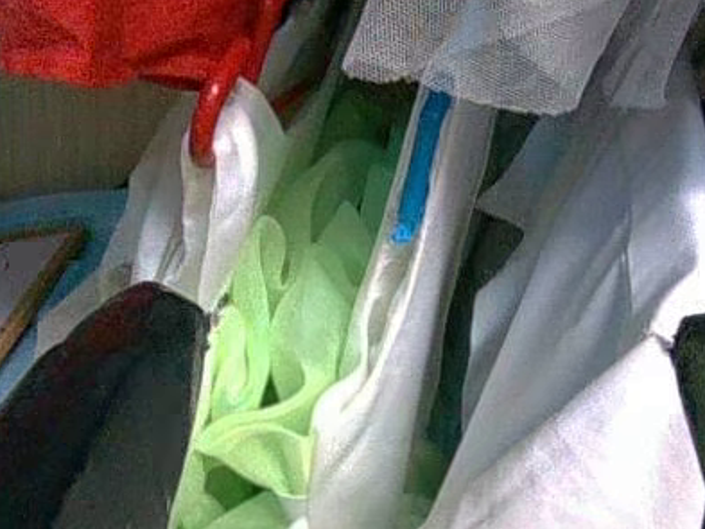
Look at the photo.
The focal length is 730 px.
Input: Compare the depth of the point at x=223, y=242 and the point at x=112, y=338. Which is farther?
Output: The point at x=223, y=242
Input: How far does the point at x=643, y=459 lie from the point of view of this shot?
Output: Approximately 16.5 centimeters
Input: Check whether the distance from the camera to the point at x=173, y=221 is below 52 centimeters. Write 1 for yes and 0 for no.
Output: 1
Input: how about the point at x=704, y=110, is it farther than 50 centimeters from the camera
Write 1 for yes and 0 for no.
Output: 0
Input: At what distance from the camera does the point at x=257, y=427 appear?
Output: Approximately 26.6 centimeters
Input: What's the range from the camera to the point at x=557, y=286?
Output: Approximately 24.1 centimeters
